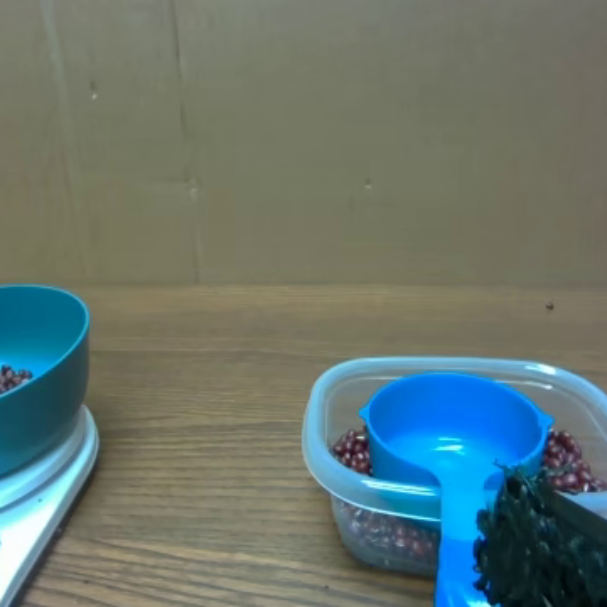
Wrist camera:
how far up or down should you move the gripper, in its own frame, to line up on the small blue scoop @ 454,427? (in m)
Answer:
down: 0.130 m
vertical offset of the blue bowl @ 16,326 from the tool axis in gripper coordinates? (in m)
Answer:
down: 0.118 m
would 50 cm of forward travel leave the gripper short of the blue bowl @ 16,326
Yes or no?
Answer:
no
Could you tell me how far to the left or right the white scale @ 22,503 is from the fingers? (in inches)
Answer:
left: 4.8 in
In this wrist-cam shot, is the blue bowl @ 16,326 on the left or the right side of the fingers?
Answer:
left
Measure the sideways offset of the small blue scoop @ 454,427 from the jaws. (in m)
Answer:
right: 0.131 m
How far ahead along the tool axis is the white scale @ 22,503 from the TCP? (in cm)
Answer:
around 16.9 cm
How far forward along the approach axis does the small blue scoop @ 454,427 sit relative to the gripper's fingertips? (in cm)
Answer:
around 19.1 cm
